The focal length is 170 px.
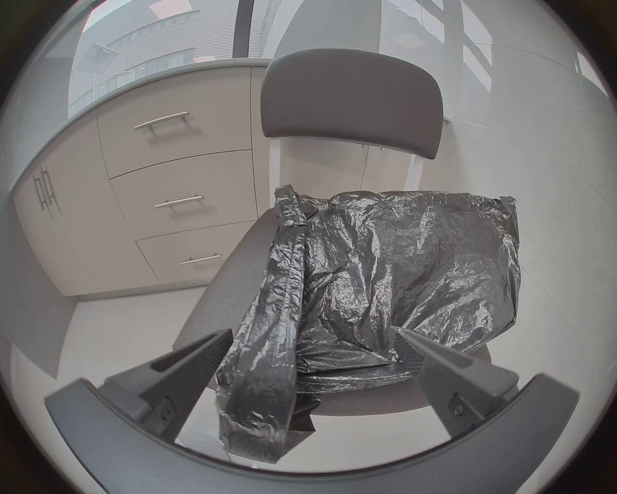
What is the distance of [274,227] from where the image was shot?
11.89 inches

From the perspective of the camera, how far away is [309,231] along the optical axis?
0.630ft

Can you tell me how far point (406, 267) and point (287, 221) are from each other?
0.142 meters

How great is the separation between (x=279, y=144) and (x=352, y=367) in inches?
15.83

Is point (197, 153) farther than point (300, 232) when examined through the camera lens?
Yes

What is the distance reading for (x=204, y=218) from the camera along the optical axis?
1.518ft

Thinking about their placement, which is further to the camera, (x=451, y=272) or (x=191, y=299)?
(x=191, y=299)

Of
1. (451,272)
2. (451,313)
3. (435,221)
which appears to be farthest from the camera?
(435,221)

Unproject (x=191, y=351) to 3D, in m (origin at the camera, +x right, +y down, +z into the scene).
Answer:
(-0.056, 0.049, 0.061)

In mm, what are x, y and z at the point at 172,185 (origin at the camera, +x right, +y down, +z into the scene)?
(-382, -174, 367)

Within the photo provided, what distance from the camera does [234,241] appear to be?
1.814ft

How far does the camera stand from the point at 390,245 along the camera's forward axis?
0.159m

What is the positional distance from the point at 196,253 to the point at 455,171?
1097 mm

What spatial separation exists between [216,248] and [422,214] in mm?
594

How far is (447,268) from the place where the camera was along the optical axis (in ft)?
0.496

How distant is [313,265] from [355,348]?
8.1 centimetres

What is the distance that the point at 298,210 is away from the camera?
0.218 m

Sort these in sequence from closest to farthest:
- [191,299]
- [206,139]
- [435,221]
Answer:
1. [435,221]
2. [206,139]
3. [191,299]

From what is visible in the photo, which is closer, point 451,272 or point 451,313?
point 451,313

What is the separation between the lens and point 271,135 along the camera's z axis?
30.9cm

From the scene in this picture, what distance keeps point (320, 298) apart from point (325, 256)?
43mm

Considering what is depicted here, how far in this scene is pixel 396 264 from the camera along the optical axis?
14.6 centimetres

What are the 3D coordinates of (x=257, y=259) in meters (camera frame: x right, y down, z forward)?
(-0.071, 0.017, 0.227)
